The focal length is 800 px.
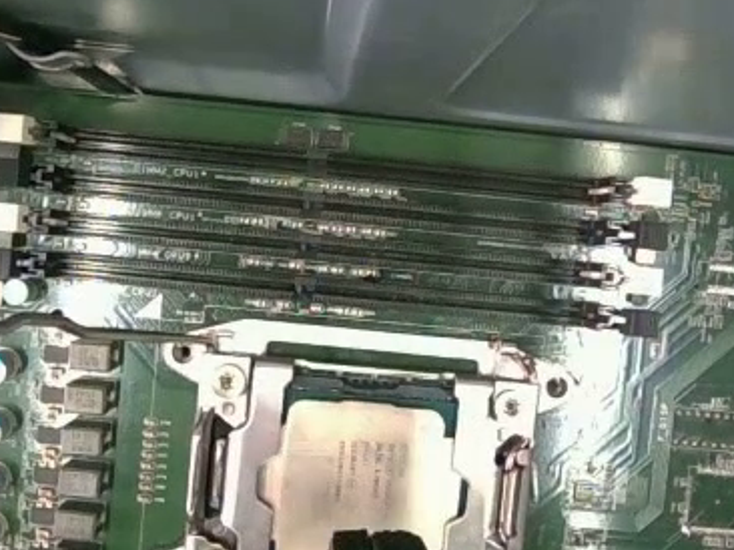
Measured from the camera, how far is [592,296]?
200 millimetres

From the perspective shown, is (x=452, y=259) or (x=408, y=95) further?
(x=452, y=259)

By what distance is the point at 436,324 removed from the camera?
0.200m

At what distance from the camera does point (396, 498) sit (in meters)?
0.195

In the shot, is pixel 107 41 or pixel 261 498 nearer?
pixel 107 41

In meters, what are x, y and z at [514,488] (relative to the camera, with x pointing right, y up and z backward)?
(0.036, -0.052, -0.198)

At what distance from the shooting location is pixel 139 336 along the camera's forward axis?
0.186 meters

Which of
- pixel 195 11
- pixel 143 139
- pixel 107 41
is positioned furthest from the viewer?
pixel 143 139

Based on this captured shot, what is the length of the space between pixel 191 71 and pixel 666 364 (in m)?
0.138

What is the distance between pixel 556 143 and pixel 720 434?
0.086m

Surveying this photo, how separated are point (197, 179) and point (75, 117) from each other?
0.034 m

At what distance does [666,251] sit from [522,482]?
0.225ft

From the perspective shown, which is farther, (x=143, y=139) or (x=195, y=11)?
(x=143, y=139)

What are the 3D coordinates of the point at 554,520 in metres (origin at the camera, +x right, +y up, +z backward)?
(0.047, -0.062, -0.206)

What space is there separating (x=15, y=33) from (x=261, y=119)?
61 millimetres

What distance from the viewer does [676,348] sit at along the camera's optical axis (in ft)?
0.678

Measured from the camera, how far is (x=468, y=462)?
0.643 ft

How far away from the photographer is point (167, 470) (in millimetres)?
197

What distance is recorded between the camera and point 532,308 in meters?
0.202

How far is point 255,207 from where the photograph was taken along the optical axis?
0.195m

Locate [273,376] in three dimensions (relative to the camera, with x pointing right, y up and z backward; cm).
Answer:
(-2.2, -2.4, -19.1)

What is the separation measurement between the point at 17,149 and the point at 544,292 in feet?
0.427

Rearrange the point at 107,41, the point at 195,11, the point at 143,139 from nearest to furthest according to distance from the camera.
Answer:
the point at 195,11
the point at 107,41
the point at 143,139
